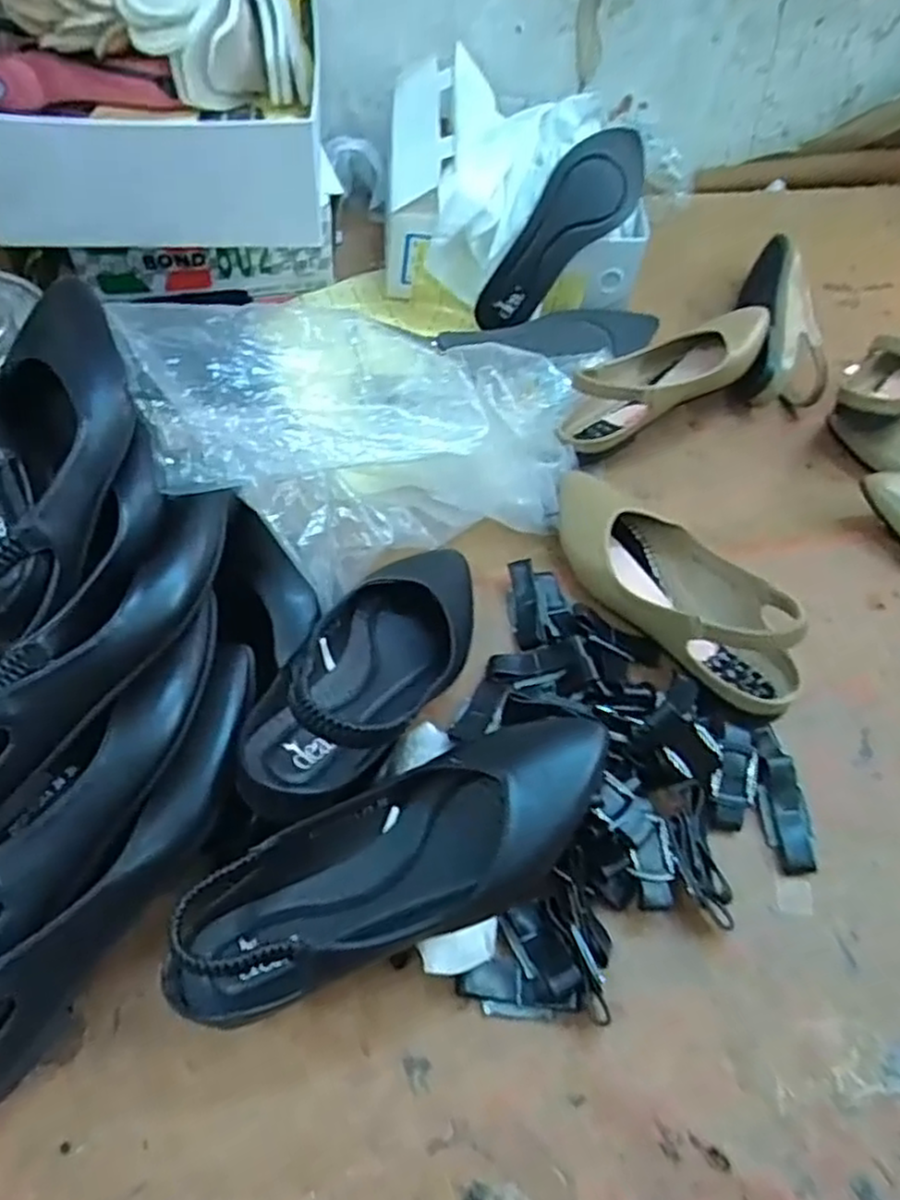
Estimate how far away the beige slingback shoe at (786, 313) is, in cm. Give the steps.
Opposite edges: (783, 233), (789, 411)
Real size across the view ~ 17.8 cm
Apparent size = sqrt((789 - 783)**2 + (411 - 233)**2) = 178 px
Focal length ~ 730 px
Distance = focal length * real size / apparent size = 730 * 17.8 / 178 = 73.0 cm
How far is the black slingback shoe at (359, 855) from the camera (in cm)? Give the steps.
Opposite edges: (162, 984), (602, 771)
Real size across the view ~ 24.5 cm
Apparent size = sqrt((602 - 162)**2 + (984 - 771)**2) = 489 px
Distance = focal length * real size / apparent size = 730 * 24.5 / 489 = 36.6 cm
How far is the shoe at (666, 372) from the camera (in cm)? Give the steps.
Opposite edges: (561, 429), (770, 323)
Real size across the view ~ 21.4 cm
Apparent size = sqrt((770 - 561)**2 + (429 - 323)**2) = 234 px
Distance = focal length * real size / apparent size = 730 * 21.4 / 234 = 66.8 cm
